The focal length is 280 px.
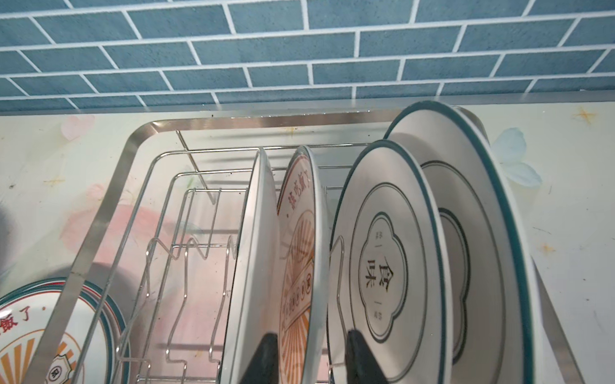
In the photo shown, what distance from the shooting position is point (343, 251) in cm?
24.4

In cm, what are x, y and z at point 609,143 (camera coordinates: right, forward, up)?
(36.3, 33.9, 5.6)

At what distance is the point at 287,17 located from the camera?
335 mm

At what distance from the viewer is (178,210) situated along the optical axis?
0.351 m

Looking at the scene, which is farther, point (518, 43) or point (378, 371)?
point (518, 43)

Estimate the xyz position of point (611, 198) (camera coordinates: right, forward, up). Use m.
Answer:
(0.331, 0.308, -0.005)

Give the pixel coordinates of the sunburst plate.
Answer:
(301, 269)

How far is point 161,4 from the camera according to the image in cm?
33.0

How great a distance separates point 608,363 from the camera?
0.242 meters

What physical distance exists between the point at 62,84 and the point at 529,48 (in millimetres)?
669

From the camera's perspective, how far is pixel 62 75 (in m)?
0.425

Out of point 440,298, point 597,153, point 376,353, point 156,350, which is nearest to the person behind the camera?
point 440,298

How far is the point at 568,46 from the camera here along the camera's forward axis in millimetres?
348

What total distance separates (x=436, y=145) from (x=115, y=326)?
0.313 meters

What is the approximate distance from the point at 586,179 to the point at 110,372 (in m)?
0.521

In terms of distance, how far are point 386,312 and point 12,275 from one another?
419 mm

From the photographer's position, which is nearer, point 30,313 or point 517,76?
point 30,313

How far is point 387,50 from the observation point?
14.37 inches
